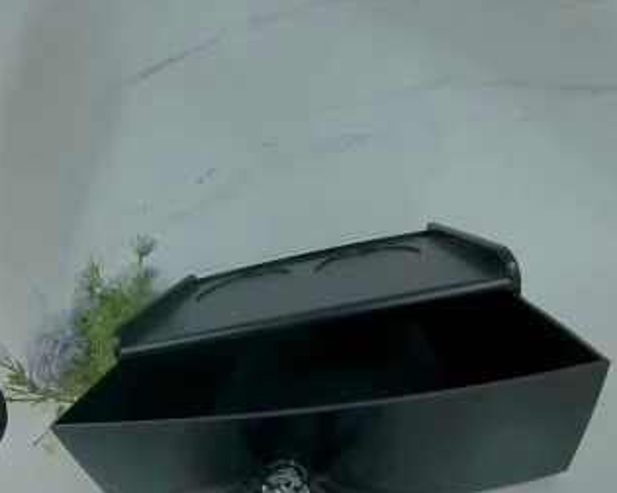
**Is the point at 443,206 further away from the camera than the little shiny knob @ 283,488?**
Yes

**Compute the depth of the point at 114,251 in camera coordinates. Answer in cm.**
31.9

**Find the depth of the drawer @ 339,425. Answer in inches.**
3.6

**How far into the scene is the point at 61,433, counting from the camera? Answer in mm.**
96

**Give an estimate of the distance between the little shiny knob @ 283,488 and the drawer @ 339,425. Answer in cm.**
3.2

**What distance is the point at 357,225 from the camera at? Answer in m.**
0.290

